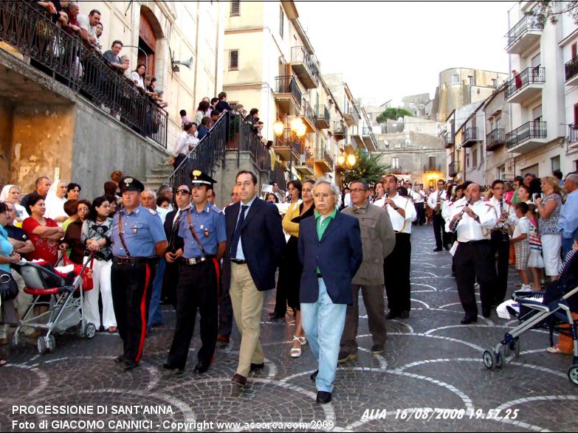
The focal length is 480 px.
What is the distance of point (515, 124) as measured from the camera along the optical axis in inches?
1190

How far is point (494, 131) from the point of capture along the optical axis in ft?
111

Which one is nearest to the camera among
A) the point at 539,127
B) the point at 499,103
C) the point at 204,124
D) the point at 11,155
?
the point at 11,155

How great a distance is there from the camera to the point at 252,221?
4.94 m

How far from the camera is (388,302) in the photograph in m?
7.43

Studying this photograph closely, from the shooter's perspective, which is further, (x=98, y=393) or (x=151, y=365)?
(x=151, y=365)

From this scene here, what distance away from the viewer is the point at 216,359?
17.6 ft

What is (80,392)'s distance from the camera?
4324mm

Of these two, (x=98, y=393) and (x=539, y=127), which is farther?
(x=539, y=127)

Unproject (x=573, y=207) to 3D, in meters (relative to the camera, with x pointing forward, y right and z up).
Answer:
(5.51, 3.24, 0.10)

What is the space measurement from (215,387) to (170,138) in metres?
13.1

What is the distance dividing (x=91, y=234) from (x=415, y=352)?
4.43 m

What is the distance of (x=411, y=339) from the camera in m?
6.01

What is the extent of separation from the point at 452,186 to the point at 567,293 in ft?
27.5

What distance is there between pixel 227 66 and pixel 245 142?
13151 millimetres

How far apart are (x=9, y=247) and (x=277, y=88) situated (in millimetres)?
24976

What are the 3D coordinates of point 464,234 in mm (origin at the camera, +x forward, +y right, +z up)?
(6896, 2504, -253)

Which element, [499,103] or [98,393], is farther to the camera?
[499,103]

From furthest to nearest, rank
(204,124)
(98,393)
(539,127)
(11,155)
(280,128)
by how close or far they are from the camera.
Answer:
(539,127) > (280,128) > (204,124) > (11,155) > (98,393)

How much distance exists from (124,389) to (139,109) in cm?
984

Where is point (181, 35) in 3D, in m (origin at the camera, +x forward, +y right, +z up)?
(17.63, -3.91, 6.63)

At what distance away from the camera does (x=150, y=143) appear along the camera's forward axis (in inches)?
524

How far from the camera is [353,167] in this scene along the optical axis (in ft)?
134
